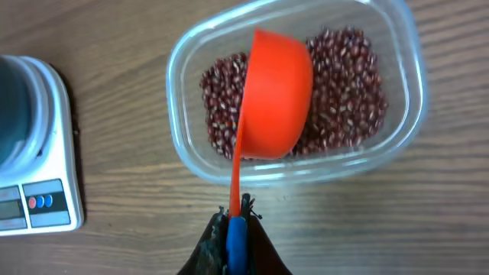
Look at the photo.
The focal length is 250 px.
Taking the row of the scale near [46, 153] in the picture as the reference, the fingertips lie below it.
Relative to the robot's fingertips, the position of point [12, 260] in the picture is lower.
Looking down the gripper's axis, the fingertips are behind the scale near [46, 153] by 0.18 m.
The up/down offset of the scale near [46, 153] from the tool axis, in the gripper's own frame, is 0.07 m down.
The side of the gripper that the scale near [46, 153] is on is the left.
